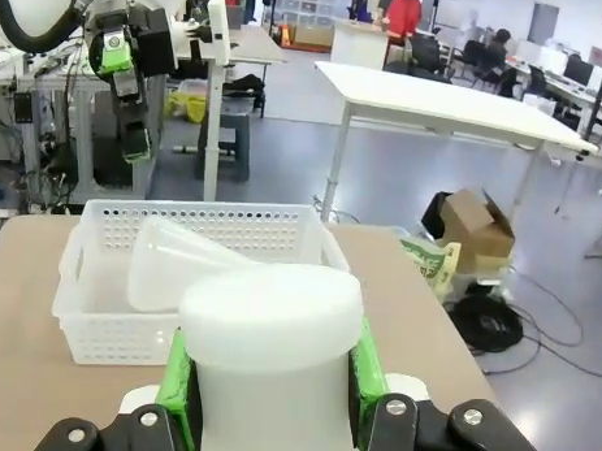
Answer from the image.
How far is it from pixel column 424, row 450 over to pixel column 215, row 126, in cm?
208.9 cm
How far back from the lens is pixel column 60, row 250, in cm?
55.8 cm
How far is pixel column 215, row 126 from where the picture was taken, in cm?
208.3 cm
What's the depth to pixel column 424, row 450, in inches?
3.8 in
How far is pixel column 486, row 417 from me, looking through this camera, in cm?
9.7 cm
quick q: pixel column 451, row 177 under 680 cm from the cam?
Yes
